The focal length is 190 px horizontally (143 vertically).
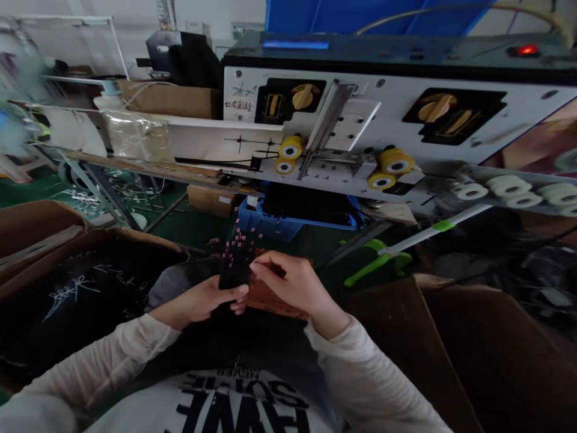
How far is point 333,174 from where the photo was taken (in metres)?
0.43

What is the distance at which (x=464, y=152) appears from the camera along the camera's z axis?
0.38 m

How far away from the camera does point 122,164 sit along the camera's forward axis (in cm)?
46.7

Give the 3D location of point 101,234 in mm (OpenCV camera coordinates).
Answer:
(-880, 113, 687)

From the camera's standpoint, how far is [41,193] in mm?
1158

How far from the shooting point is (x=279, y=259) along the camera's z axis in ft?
0.88

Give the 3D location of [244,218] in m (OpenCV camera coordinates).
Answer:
(-0.306, 0.017, 1.275)

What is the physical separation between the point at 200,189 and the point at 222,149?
2.745 ft

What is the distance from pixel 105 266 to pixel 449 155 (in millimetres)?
1020

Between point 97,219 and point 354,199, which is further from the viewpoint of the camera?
point 97,219

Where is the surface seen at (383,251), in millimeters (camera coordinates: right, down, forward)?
(512, 269, 1282)

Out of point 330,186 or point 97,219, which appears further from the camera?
point 97,219

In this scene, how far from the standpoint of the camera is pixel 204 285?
26.5 centimetres

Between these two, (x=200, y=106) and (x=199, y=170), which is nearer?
(x=200, y=106)

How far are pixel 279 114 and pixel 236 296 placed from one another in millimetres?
393

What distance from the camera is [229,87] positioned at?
296mm

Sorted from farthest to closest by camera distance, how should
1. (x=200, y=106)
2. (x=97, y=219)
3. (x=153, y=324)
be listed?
(x=97, y=219) → (x=200, y=106) → (x=153, y=324)

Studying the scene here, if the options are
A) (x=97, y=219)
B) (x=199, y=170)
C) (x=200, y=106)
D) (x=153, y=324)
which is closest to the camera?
(x=153, y=324)

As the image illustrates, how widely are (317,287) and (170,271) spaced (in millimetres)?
463

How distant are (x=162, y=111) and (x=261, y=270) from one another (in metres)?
0.47

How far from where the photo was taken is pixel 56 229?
0.90 m

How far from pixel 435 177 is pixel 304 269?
0.32m

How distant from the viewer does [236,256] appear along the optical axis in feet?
0.92
